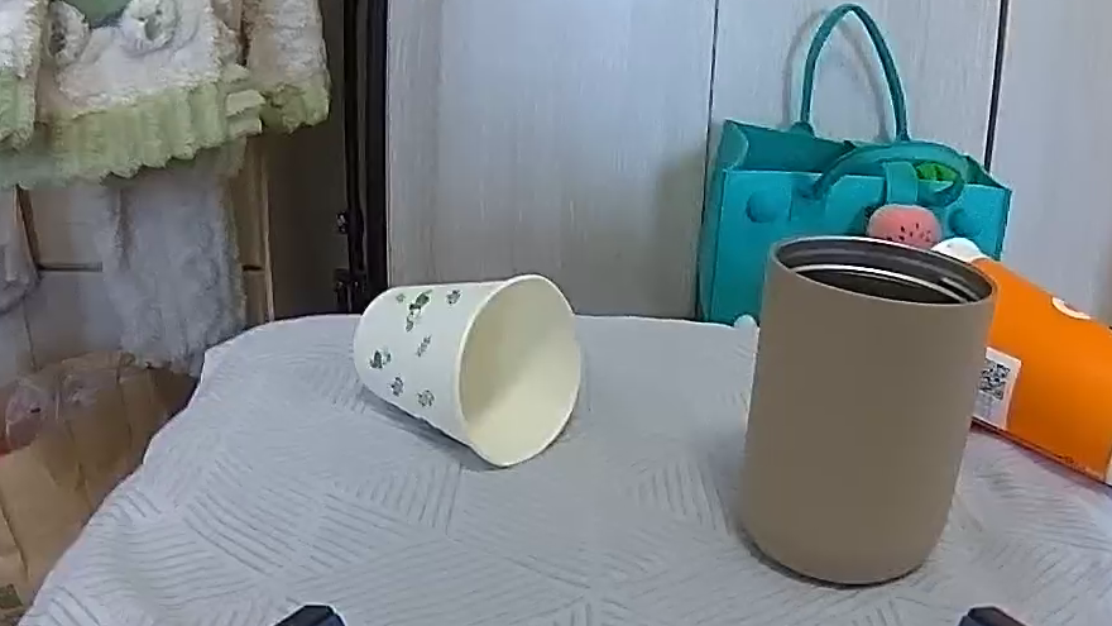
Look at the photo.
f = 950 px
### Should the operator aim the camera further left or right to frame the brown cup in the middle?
right

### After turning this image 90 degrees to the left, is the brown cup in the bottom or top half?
top

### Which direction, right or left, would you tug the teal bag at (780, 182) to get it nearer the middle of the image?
left

